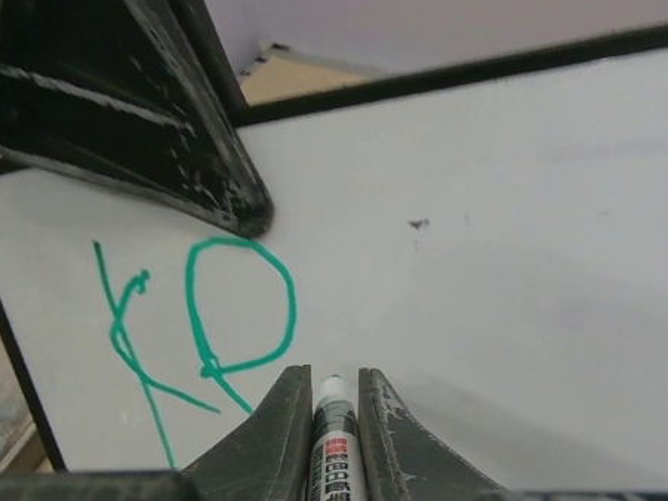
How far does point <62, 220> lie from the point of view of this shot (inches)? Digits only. 8.2
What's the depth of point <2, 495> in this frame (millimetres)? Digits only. 35
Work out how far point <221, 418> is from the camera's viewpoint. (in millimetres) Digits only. 210
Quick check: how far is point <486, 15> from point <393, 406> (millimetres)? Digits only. 548
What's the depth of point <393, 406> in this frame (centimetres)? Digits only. 11.1
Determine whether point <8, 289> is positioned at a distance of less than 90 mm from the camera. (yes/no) no
